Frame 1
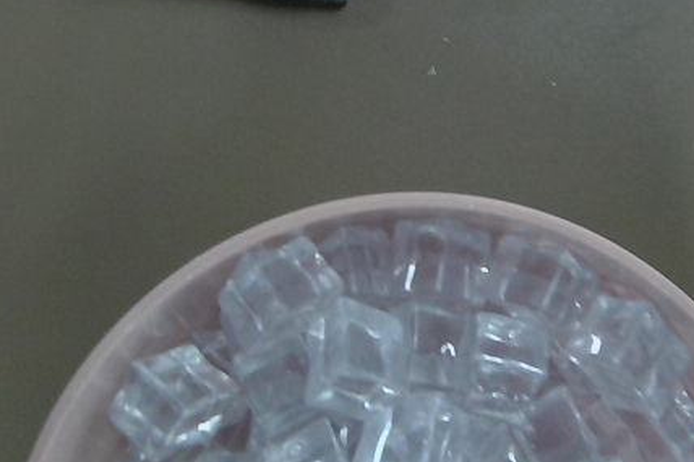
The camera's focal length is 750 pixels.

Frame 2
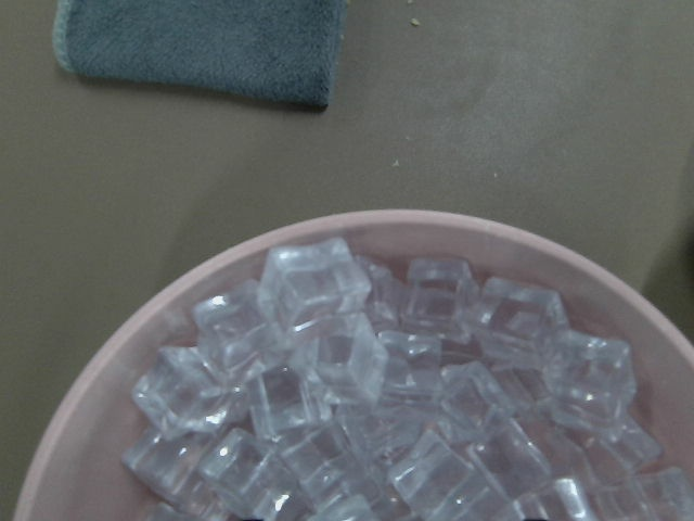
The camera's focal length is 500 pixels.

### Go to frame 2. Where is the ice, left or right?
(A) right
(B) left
(B) left

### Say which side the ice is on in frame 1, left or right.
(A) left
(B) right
(A) left

